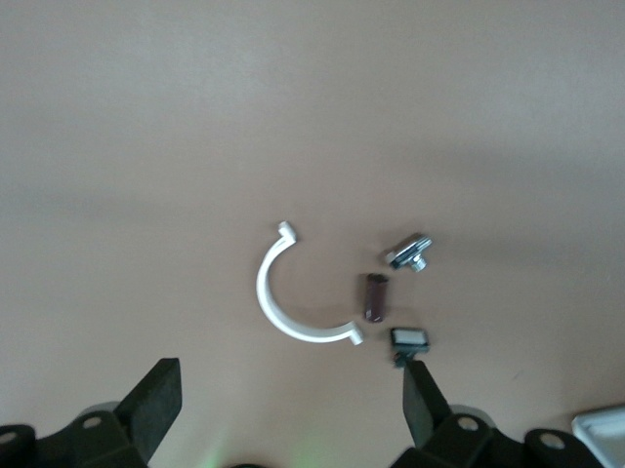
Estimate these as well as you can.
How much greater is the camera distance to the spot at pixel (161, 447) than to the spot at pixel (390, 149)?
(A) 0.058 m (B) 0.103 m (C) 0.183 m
C
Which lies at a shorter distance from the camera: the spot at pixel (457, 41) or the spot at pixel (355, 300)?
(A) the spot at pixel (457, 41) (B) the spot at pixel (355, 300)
A
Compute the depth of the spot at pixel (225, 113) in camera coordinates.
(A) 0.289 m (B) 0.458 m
B
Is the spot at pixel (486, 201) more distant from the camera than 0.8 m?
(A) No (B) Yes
A
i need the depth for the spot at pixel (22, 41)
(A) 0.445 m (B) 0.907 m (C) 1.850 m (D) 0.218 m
A
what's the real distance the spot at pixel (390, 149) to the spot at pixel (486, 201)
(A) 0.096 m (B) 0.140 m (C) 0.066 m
B
